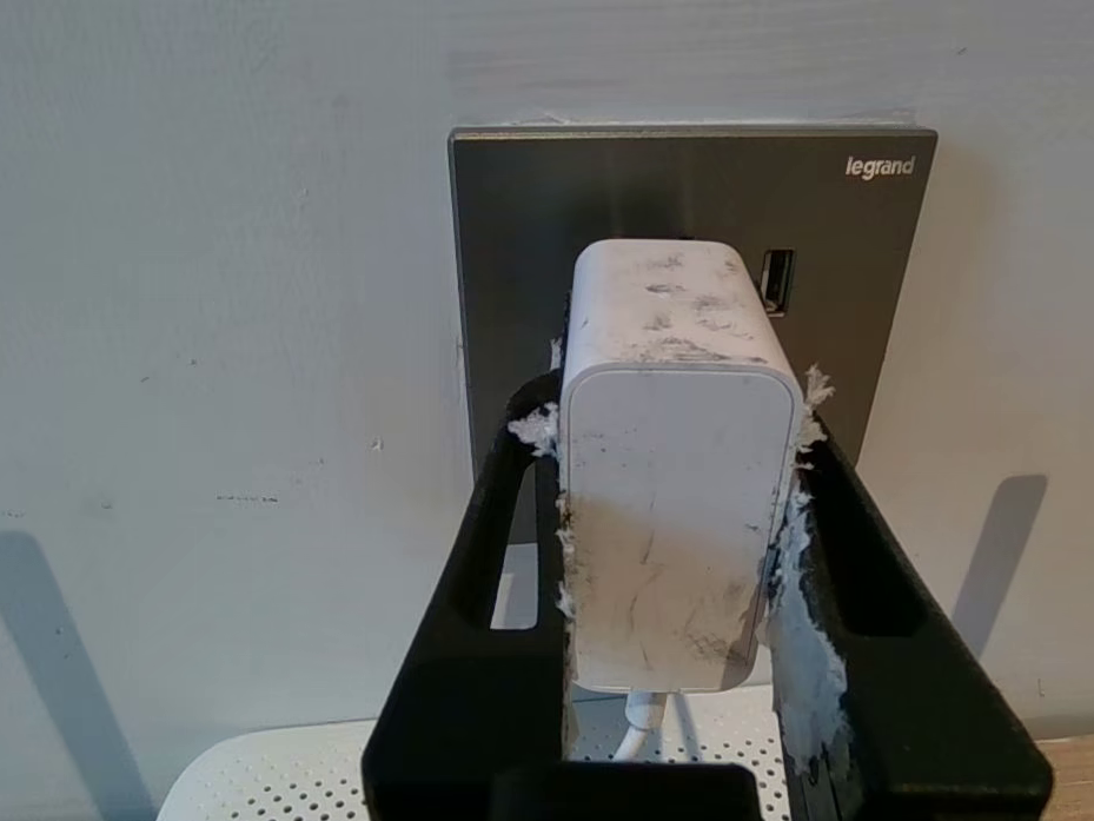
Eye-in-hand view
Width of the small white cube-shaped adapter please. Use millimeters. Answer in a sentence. The width of the small white cube-shaped adapter is 29mm.
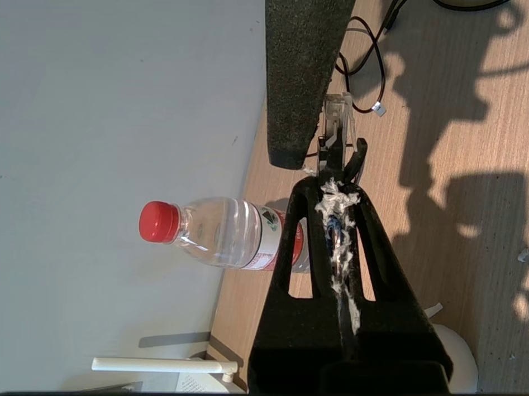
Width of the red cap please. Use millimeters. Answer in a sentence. The width of the red cap is 32mm.
